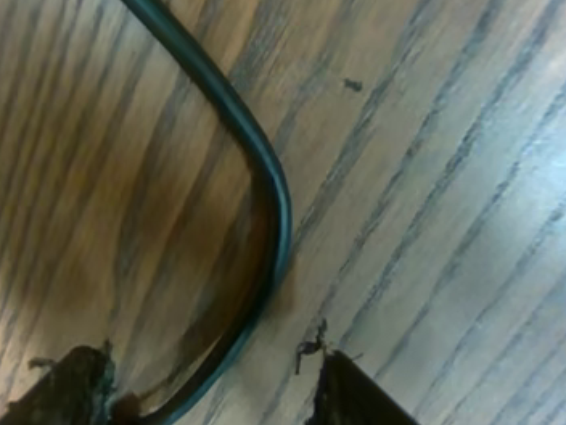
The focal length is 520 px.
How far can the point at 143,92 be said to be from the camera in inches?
3.52

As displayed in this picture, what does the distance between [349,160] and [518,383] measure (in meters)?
0.065

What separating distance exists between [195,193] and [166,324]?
0.102 feet

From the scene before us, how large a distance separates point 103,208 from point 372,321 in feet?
0.196

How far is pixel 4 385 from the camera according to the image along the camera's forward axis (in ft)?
0.376

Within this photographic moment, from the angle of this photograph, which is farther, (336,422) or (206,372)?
(206,372)

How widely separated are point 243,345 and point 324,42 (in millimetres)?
64

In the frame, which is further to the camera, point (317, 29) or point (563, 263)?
point (563, 263)

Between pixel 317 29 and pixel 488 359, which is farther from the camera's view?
pixel 488 359

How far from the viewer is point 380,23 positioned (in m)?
0.088

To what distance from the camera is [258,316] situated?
0.109 meters

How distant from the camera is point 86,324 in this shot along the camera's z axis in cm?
10.9

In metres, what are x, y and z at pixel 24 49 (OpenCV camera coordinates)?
(-0.045, -0.028, 0.084)

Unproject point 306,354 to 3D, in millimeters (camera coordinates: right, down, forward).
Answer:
(5, 31, 116)

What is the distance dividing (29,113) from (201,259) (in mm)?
43

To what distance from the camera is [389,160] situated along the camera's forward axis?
0.098 meters

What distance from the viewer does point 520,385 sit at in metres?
0.122

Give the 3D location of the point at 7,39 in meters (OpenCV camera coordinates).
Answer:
(-0.048, -0.030, 0.084)

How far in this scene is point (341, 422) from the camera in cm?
8.1

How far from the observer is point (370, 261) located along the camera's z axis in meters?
0.107

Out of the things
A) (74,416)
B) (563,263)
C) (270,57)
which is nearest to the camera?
(74,416)

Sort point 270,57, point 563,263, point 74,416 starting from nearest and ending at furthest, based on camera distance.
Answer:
point 74,416 → point 270,57 → point 563,263

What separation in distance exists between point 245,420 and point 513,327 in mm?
62
